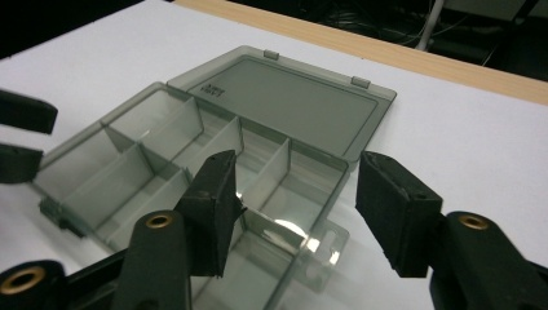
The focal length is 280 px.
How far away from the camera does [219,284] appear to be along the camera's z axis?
0.184 metres

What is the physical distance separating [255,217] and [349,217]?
0.257 feet

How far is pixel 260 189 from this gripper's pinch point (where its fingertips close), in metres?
0.094

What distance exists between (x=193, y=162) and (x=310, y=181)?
0.310ft

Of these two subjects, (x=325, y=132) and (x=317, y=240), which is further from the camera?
(x=325, y=132)

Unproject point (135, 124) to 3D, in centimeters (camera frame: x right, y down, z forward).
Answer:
(-12.7, -2.7, 25.6)

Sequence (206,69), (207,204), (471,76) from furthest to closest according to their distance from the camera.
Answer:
(471,76) > (206,69) > (207,204)

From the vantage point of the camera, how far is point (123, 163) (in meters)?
0.208

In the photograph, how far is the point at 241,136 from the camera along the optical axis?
243 millimetres

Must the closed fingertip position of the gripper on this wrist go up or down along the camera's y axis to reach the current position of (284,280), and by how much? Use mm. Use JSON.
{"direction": "down", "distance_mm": 59}

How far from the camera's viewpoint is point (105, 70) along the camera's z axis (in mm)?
355

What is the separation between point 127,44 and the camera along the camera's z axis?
39.5 centimetres

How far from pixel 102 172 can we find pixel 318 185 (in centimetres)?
16.0

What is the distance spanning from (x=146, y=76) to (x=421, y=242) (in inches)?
13.90

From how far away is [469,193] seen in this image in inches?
8.82

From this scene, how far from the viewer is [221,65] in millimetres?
334

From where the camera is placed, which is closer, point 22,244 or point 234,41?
point 22,244

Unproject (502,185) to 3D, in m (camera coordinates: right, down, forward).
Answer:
(0.187, 0.025, 0.228)

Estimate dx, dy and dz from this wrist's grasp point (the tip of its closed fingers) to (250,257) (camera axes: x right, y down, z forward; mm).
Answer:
(-25, 65, 82)

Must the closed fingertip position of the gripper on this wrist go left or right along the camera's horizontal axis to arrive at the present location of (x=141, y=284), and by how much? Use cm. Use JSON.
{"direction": "left", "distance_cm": 3.2}

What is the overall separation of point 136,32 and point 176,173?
0.329m

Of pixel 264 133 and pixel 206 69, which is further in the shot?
pixel 206 69

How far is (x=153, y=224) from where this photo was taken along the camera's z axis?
0.066m

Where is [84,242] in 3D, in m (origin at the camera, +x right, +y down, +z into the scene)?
(-0.139, 0.065, 0.206)

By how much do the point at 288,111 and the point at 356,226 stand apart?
136 millimetres

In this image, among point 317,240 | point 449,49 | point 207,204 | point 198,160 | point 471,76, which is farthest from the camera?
point 449,49

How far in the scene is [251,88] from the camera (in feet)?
1.044
